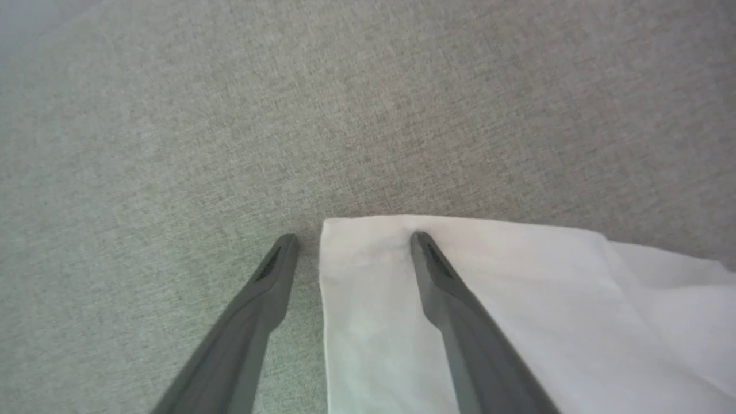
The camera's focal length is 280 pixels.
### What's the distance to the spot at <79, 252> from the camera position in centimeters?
The spot at <79, 252> lies at roughly 12.1 cm from the camera.

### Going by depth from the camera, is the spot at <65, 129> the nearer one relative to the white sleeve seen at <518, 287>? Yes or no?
No

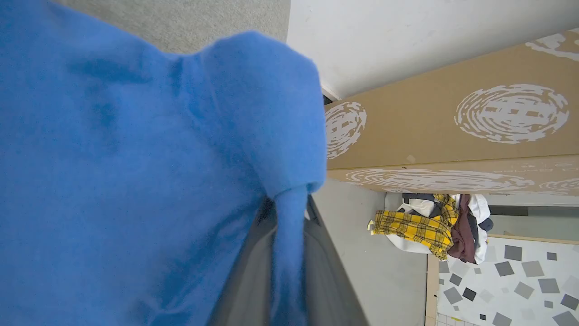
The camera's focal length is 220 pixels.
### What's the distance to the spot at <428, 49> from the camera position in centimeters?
The spot at <428, 49> lies at roughly 53.8 cm from the camera.

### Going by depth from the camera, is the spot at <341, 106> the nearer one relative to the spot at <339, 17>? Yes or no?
No

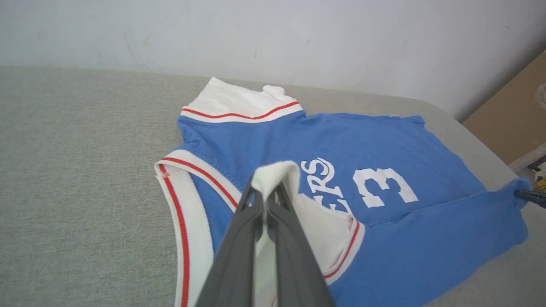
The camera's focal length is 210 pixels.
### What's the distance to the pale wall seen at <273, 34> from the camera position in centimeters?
The pale wall seen at <273, 34> lies at roughly 47.6 cm from the camera.

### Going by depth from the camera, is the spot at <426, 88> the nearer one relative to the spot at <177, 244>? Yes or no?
No

